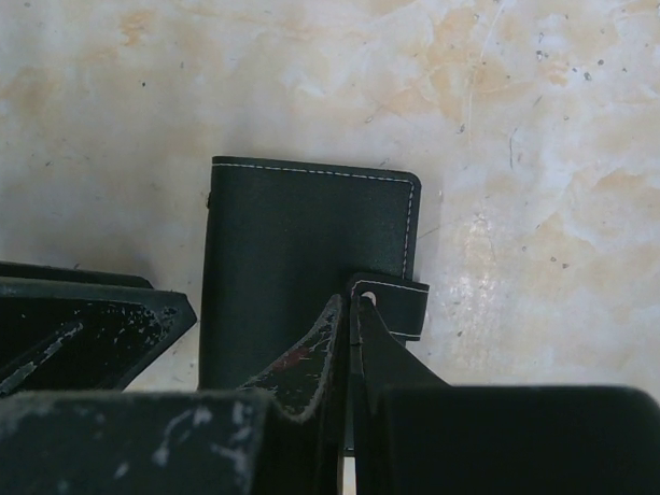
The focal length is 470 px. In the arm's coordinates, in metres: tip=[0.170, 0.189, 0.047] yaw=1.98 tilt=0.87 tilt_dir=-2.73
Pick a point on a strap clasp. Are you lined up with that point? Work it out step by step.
Strap clasp: pixel (392, 301)
Going straight down, the gripper lands at: (354, 291)
Error right in the picture ≈ 0.014 m
Error up in the picture ≈ -0.003 m
Picture right, in the arm's axes = (cos(yaw), sin(yaw)) = (cos(1.98), sin(1.98)) = (-0.398, 0.917)
Picture up, in the arm's axes = (-sin(yaw), cos(yaw)) = (-0.917, -0.398)
Move = error right × picture right + error up × picture up = 0.014 × (-0.398, 0.917) + (-0.003) × (-0.917, -0.398) = (-0.003, 0.014) m
Target = tip + move = (0.170, 0.189) + (-0.003, 0.014) = (0.167, 0.203) m
Length of the move = √((-0.003)² + 0.014²) = 0.014 m
Lined up (within 0.02 m)? 0.014 < 0.02, so yes
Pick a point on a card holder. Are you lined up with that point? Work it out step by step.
Card holder: pixel (297, 263)
Going straight down, the gripper lands at: (354, 291)
Error right in the picture ≈ -0.021 m
Error up in the picture ≈ 0.011 m
Picture right, in the arm's axes = (cos(yaw), sin(yaw)) = (cos(1.98), sin(1.98)) = (-0.398, 0.917)
Picture up, in the arm's axes = (-sin(yaw), cos(yaw)) = (-0.917, -0.398)
Move = error right × picture right + error up × picture up = -0.021 × (-0.398, 0.917) + 0.011 × (-0.917, -0.398) = (-0.002, -0.024) m
Target = tip + move = (0.170, 0.189) + (-0.002, -0.024) = (0.168, 0.165) m
Length of the move = √((-0.002)² + (-0.024)²) = 0.024 m
Lined up (within 0.02 m)? 0.024 ≥ 0.02, so no
